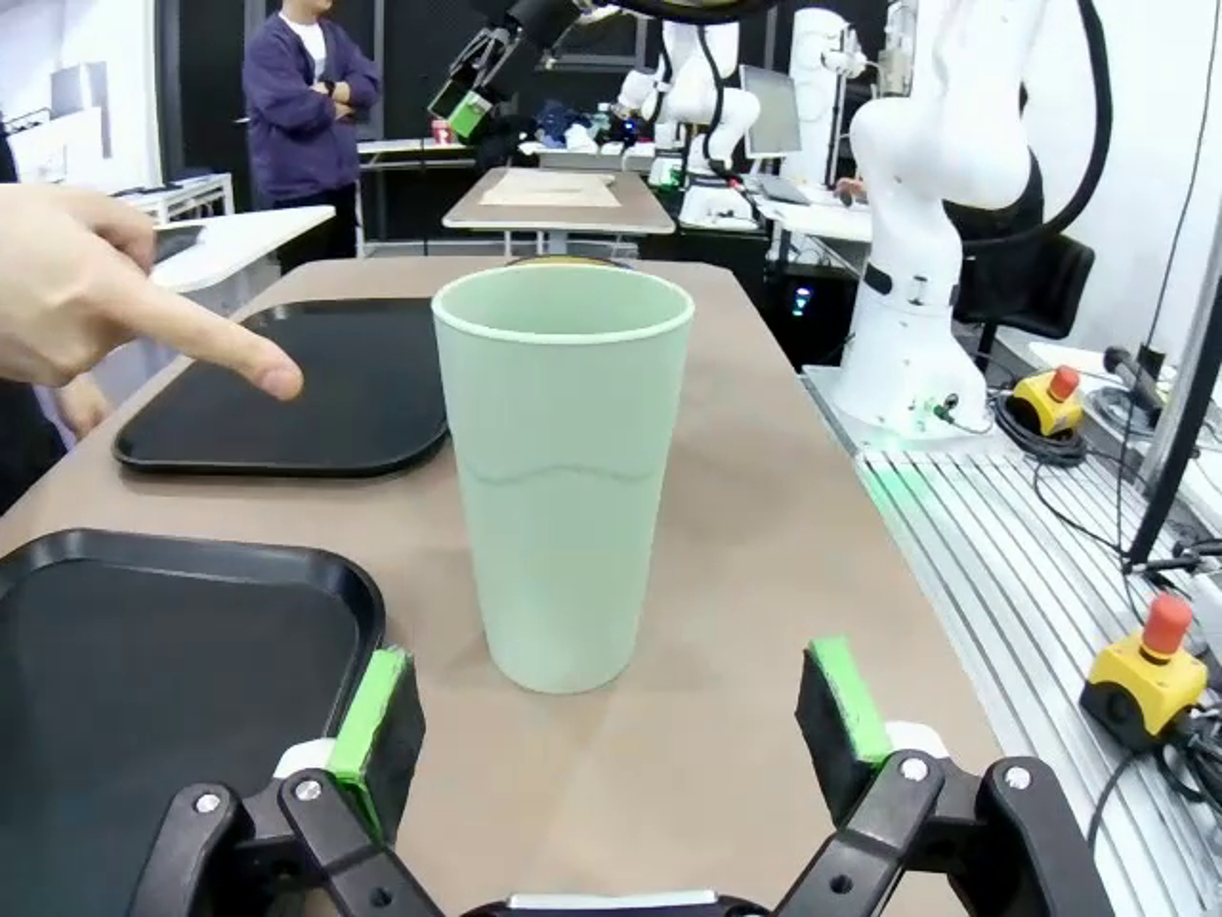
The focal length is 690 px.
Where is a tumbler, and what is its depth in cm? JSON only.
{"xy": [560, 476], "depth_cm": 21.5}
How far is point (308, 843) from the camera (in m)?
0.079
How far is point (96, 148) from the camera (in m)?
2.777
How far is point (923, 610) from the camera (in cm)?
33.4
